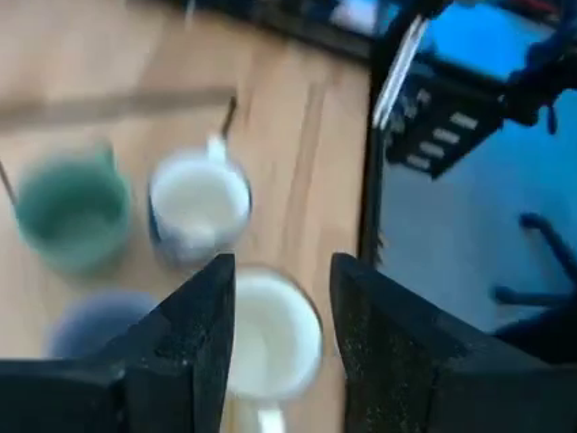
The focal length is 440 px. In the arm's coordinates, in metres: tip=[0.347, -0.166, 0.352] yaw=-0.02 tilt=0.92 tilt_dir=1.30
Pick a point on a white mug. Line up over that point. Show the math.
White mug: at (269, 331)
Spot straight below the gripper: (133, 401)
Gap right in the picture ≈ 0.119 m
Gap up in the picture ≈ 0.061 m
Picture right, in the arm's axes = (cos(yaw), sin(yaw)) = (cos(-0.02), sin(-0.02)) = (1.000, -0.020)
Picture up, in the arm's axes = (-sin(yaw), cos(yaw)) = (0.020, 1.000)
Move = gap right × picture right + gap up × picture up = 0.119 × (1.000, -0.020) + 0.061 × (0.020, 1.000) = (0.120, 0.059) m
Target = tip + move = (0.347, -0.166) + (0.120, 0.059) = (0.467, -0.107) m
Length of the move = √(0.120² + 0.059²) = 0.134 m
Lined up before the move (within 0.02 m)? 0.134 ≥ 0.02, so no
